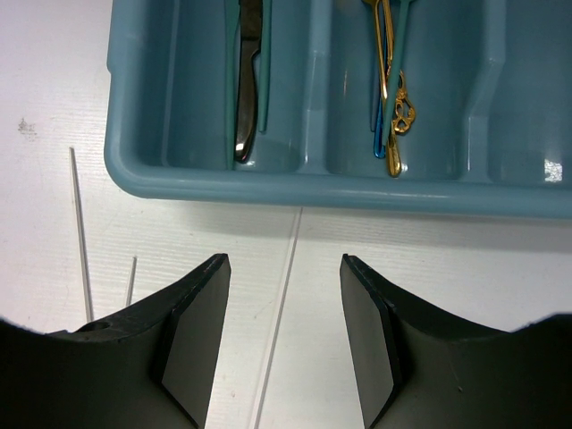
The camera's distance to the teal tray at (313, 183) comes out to 21.8 centimetres.
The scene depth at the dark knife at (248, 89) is 30.6 centimetres.
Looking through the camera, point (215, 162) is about 30.2 centimetres away.
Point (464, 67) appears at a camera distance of 26.1 centimetres.
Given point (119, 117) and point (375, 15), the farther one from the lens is point (375, 15).
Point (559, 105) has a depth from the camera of 29.5 centimetres.
